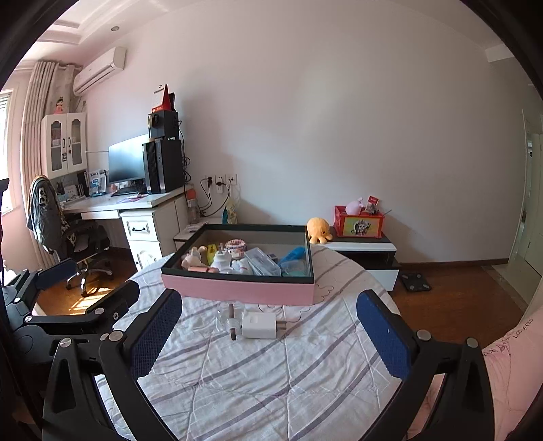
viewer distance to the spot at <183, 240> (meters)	1.301
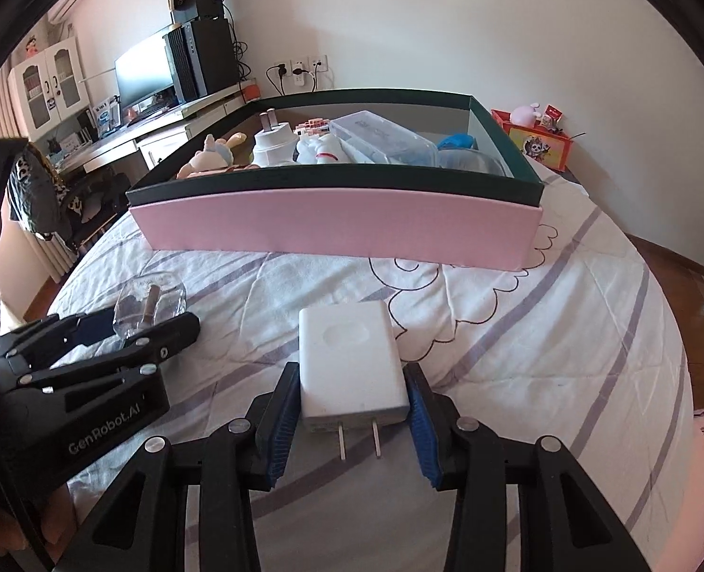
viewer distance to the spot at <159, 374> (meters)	0.086
